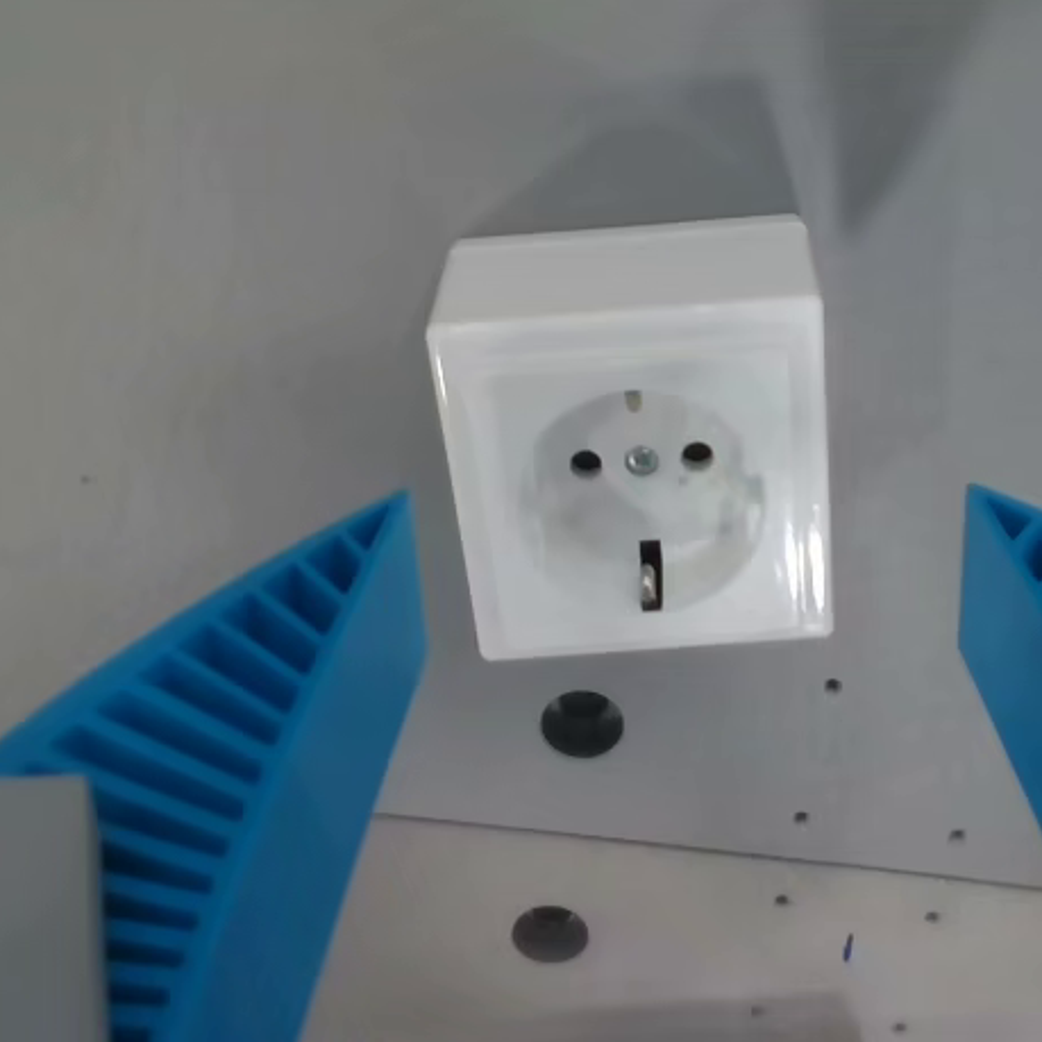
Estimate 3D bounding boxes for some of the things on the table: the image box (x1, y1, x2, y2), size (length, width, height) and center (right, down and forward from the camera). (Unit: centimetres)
- white power socket: [427, 218, 831, 661]; [6.0, 6.0, 5.0]; [2.1, -1.7, 23.9] cm

